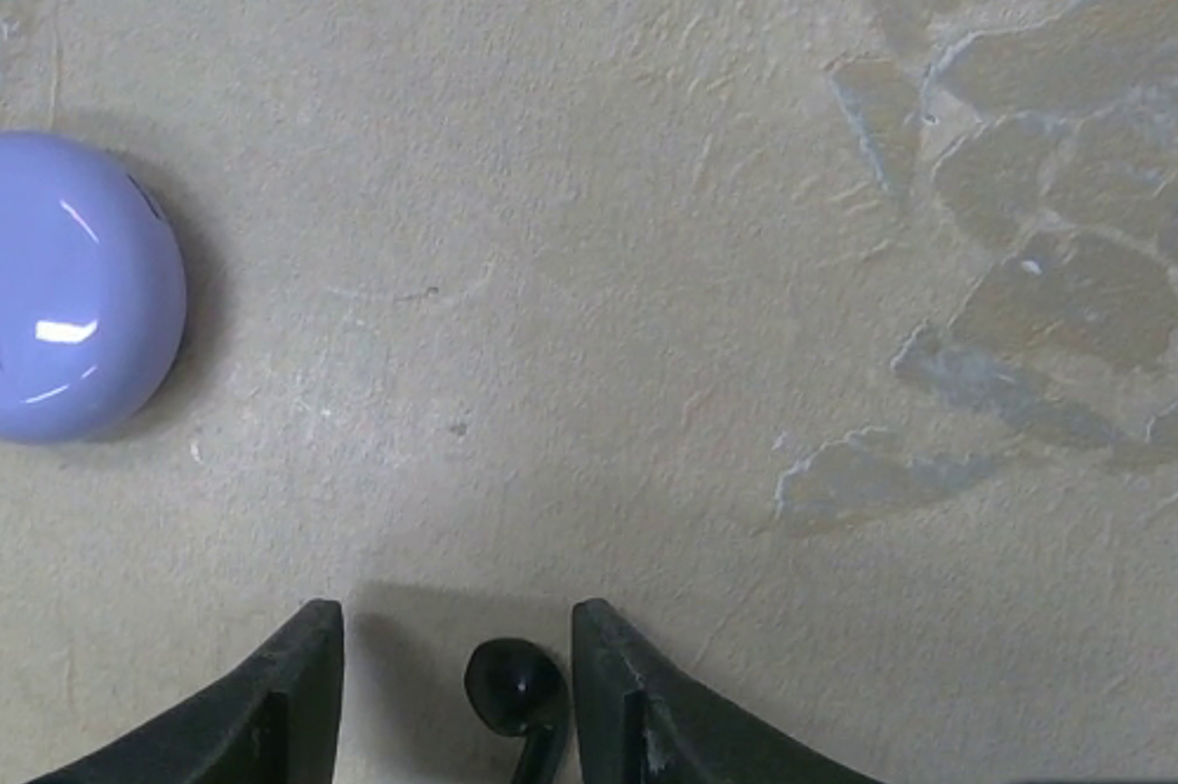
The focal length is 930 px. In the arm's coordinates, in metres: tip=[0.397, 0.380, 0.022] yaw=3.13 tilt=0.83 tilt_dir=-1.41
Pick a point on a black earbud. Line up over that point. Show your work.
Black earbud: at (514, 686)
Where the gripper would land: (466, 614)
Gap right in the picture ≈ 0.009 m
Gap up in the picture ≈ -0.011 m
Picture right, in the arm's axes = (cos(yaw), sin(yaw)) = (cos(3.13), sin(3.13)) = (-1.000, 0.012)
Picture up, in the arm's axes = (-sin(yaw), cos(yaw)) = (-0.012, -1.000)
Move = gap right × picture right + gap up × picture up = 0.009 × (-1.000, 0.012) + (-0.011) × (-0.012, -1.000) = (-0.009, 0.011) m
Target = tip + move = (0.397, 0.380) + (-0.009, 0.011) = (0.388, 0.391) m
Length of the move = √((-0.009)² + 0.011²) = 0.014 m
Lined up already (within 0.02 m)? 0.014 < 0.02, so yes
